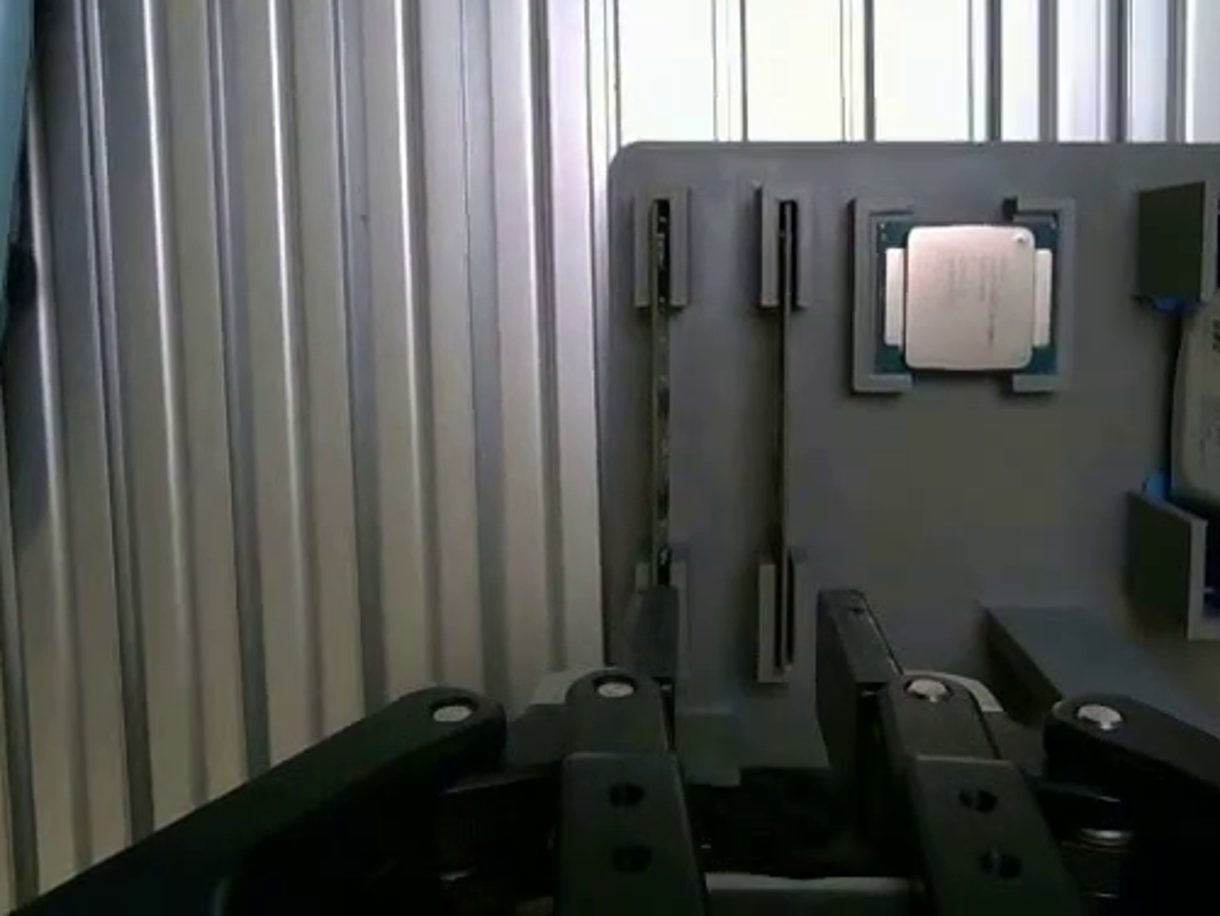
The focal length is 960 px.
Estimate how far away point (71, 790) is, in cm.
31.2
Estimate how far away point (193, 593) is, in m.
0.310
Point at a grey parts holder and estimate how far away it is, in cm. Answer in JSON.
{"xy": [960, 495], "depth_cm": 29.6}
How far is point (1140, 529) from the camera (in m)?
0.287
